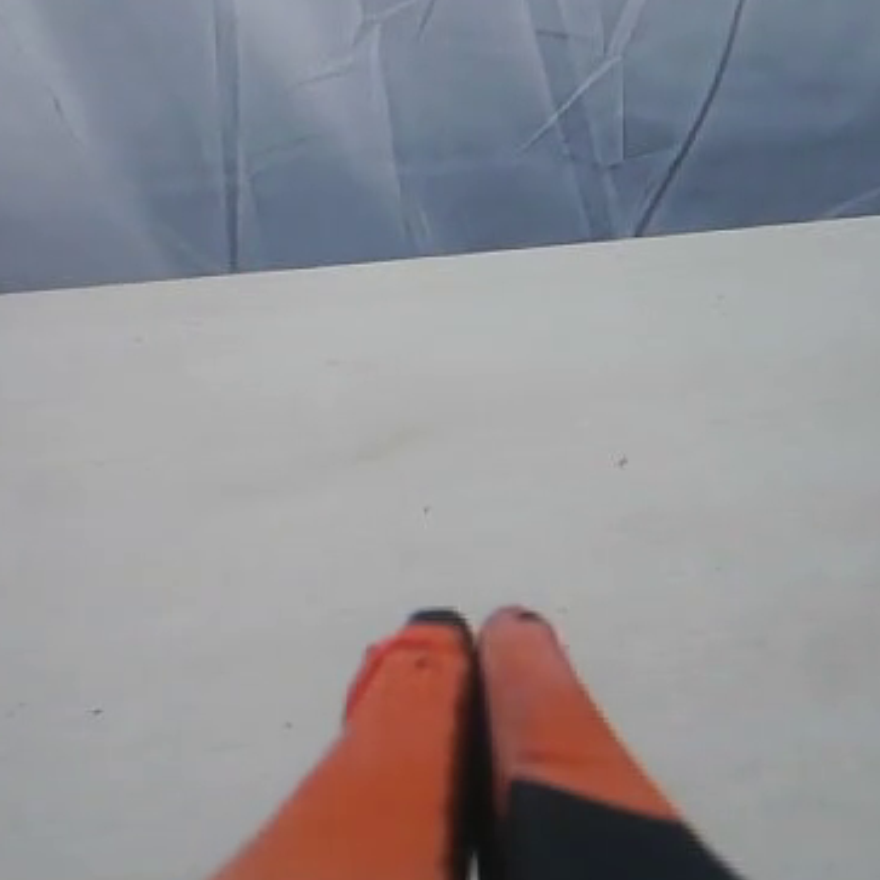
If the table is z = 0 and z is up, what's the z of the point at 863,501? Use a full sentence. Measured up from the table, the point at 863,501 is at 0mm.
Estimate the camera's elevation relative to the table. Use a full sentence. The lens's height over the table is 279mm.
